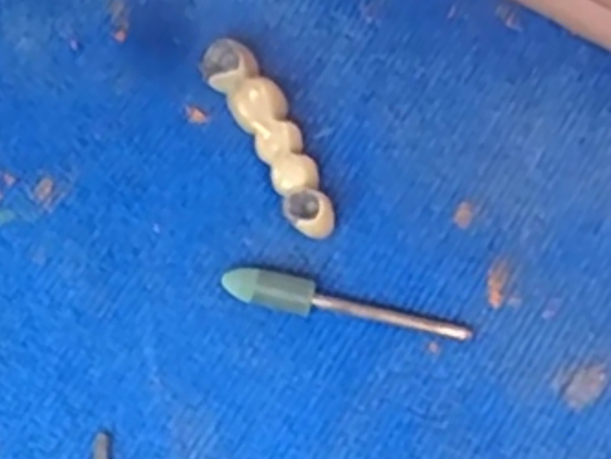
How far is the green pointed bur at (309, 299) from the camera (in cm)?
16.6
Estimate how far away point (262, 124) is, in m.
0.17
